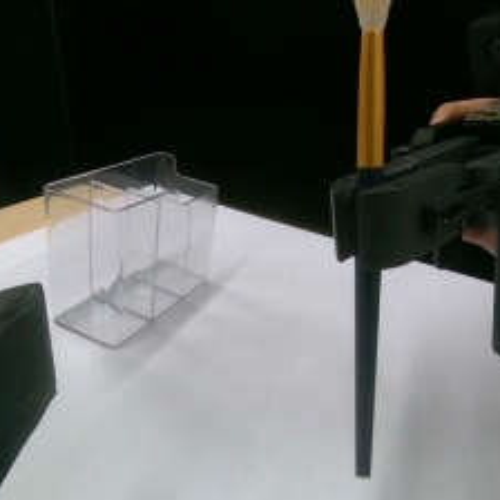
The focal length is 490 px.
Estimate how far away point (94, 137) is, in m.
1.309
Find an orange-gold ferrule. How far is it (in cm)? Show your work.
Pixel: (371, 83)
Edges: (371, 32), (371, 166)
Span in the image = 166 - 32 = 134 px
Actual span: about 3.5 cm
Distance from the camera = focal length * actual span / span in the image = 490 * 3.5 / 134 = 12.8 cm
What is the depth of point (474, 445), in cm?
28.8
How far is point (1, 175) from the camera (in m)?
1.271
